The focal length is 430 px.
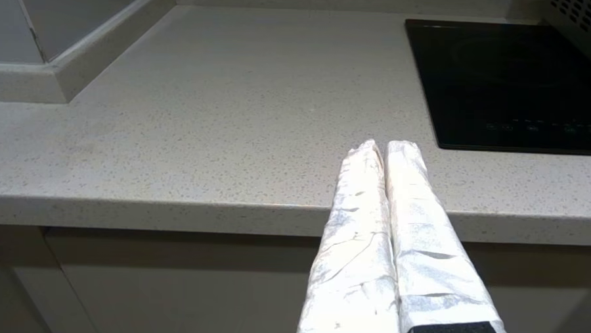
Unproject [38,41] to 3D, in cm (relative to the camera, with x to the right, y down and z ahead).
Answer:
(-30.3, -14.8, 54.5)

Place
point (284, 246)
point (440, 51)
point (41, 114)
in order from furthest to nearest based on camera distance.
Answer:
point (440, 51), point (41, 114), point (284, 246)

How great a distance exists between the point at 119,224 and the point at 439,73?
47.4 cm

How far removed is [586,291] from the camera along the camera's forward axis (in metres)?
0.470

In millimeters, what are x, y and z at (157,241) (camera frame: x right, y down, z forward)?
(-152, 84, 489)

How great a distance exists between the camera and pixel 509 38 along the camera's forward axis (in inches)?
28.97

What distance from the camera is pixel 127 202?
1.399 ft

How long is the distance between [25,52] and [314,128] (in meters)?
0.360

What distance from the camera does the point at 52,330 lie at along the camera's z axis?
63.4cm

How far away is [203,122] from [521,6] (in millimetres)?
695

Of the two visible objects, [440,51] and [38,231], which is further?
[440,51]

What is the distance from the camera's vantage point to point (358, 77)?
62.8 cm

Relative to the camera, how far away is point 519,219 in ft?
1.272

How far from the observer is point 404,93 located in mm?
583

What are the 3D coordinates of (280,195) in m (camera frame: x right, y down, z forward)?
(-0.013, 0.028, 0.417)

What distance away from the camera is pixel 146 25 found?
0.792 m

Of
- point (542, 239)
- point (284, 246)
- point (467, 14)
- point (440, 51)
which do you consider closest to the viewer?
point (542, 239)

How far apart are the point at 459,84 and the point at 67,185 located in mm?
501

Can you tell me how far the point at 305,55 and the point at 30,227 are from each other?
0.440 meters

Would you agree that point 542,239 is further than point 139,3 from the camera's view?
No

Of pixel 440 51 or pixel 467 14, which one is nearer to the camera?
pixel 440 51

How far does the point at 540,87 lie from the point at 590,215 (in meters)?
0.268

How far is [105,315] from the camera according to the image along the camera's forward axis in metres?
0.593
